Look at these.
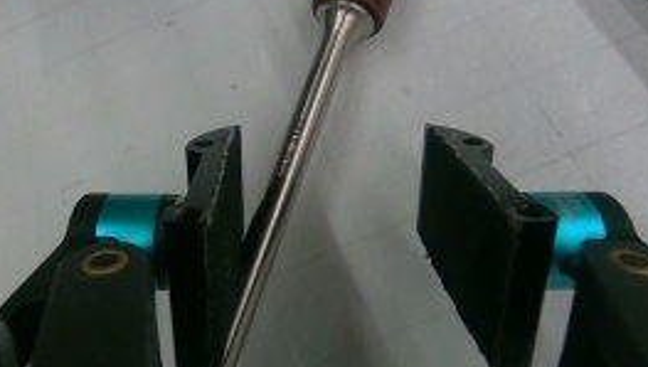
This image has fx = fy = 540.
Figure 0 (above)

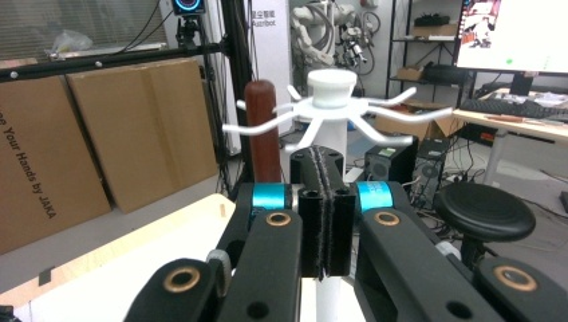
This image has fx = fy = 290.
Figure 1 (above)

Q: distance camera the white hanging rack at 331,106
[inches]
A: 5.9 inches
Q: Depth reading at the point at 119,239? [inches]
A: 28.5 inches
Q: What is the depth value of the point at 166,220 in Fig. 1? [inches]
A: 31.0 inches
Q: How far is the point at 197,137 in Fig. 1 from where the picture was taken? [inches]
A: 84.0 inches
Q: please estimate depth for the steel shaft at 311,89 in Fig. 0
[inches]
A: 4.6 inches
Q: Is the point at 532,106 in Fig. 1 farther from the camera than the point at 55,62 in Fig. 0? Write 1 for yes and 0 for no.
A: 1
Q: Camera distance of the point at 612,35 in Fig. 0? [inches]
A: 5.0 inches
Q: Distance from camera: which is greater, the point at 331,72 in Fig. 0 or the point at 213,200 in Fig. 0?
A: the point at 331,72 in Fig. 0
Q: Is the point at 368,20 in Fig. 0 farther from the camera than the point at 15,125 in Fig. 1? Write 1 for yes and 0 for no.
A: 0
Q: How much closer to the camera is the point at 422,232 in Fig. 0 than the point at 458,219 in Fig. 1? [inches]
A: 35.7 inches
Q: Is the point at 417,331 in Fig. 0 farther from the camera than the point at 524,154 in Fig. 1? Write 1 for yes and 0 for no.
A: 0
